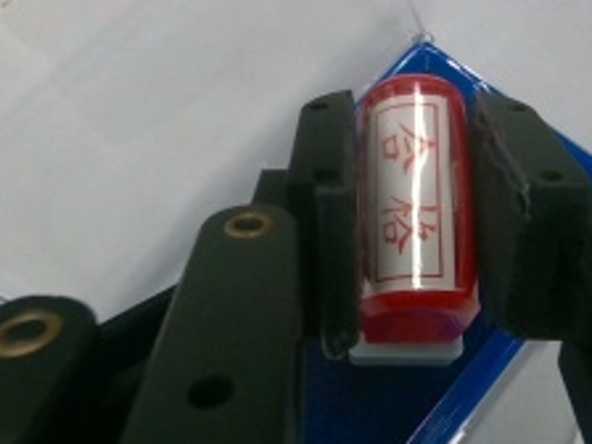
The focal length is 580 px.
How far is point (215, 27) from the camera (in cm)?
21.0
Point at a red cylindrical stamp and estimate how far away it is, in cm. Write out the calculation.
Position in the image: (416, 204)
Edges: (418, 75), (418, 342)
Size in the image = 342 - 75 = 267 px
Actual size ≈ 5.1 cm
Depth = focal length · actual size / size in the image = 580 · 5.1 / 267 = 11.1 cm
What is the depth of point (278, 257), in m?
0.07
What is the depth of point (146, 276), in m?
0.18
